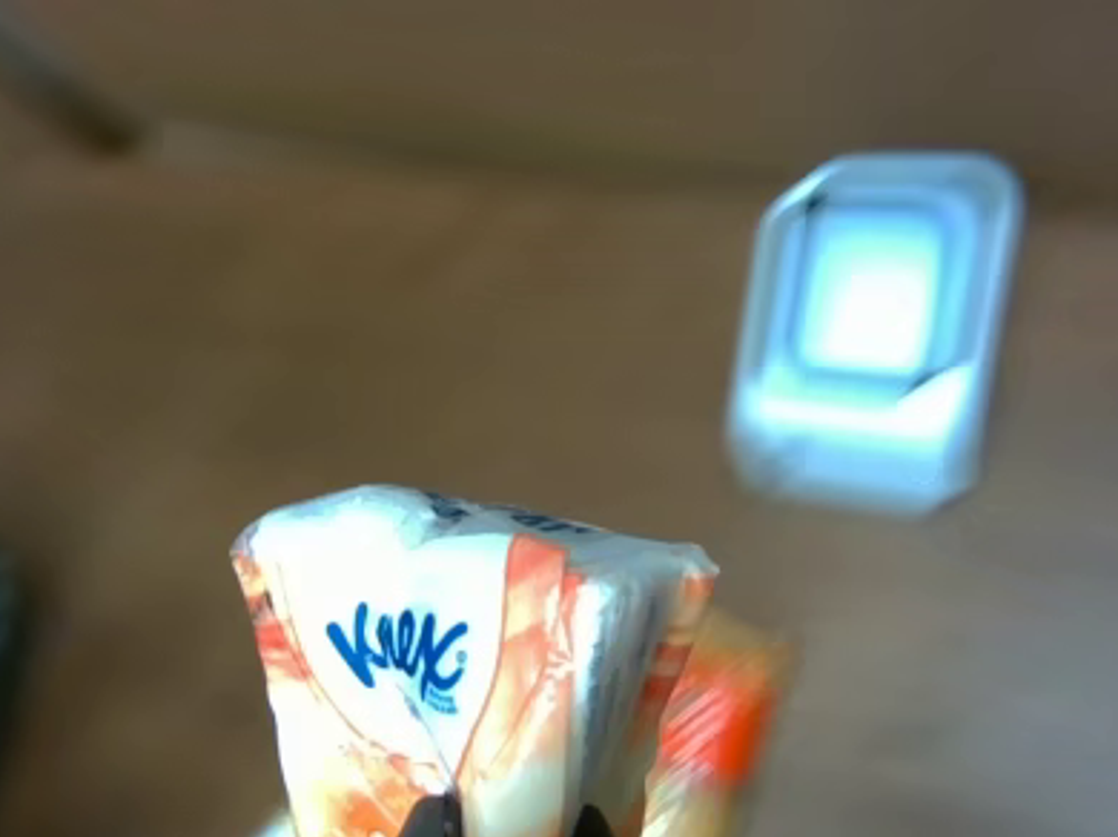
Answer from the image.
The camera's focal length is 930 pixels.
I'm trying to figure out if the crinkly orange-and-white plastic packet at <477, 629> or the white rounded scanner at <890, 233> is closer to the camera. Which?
the crinkly orange-and-white plastic packet
